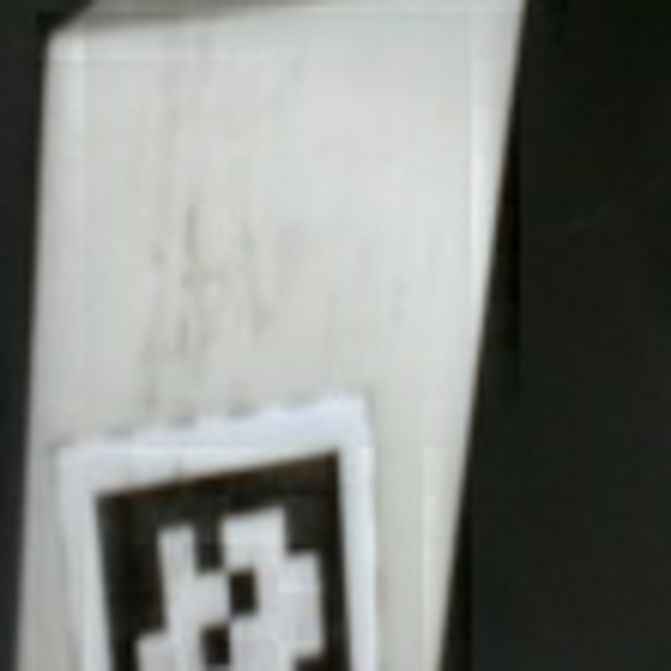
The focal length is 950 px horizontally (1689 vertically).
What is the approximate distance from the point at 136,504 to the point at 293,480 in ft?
0.040

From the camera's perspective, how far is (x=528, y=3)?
108 millimetres

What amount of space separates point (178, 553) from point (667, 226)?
66 millimetres

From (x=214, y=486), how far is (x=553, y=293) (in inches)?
2.07

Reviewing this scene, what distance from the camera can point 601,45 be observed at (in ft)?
0.357

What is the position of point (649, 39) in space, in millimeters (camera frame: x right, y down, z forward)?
(35, -19, 109)

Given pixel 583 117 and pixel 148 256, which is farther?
pixel 583 117

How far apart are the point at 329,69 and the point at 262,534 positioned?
0.069 ft

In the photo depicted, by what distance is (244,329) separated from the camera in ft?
0.240

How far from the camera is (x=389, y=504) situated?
0.076 meters

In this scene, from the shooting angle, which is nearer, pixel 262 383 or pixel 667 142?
pixel 262 383

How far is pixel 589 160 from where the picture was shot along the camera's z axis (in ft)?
0.363

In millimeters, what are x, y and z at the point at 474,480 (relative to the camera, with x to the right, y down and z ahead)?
(17, 10, 115)

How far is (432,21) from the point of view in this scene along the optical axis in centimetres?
7.1

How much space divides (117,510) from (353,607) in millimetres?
19

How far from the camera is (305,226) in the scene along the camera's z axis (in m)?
0.072

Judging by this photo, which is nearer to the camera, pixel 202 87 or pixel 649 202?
pixel 202 87

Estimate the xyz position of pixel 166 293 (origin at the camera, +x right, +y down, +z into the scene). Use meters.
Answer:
(-0.013, -0.002, 0.073)

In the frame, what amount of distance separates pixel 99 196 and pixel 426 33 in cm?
2.5

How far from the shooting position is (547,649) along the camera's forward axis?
0.119m

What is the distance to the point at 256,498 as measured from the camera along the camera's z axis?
0.075 meters
